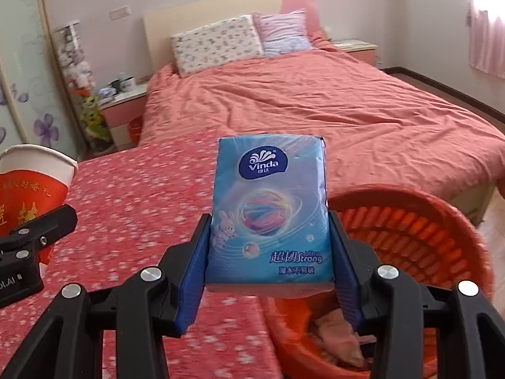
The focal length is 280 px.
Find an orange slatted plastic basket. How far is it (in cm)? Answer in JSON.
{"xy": [413, 230], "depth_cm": 36.5}
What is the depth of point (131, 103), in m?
1.887
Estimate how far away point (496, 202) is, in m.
1.122
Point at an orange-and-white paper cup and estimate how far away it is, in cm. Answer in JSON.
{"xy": [32, 179], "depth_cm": 12.4}
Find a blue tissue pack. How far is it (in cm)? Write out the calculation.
Pixel: (270, 226)
Edge pixels: (212, 216), (327, 216)
Span in the image = 327 − 212 = 115 px
True span ≈ 4.5 cm
Depth = focal length × true span ÷ span in the image = 280 × 4.5 ÷ 115 = 11.0 cm
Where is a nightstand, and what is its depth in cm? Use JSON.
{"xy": [363, 51], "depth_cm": 226.4}
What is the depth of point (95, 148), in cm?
212.2
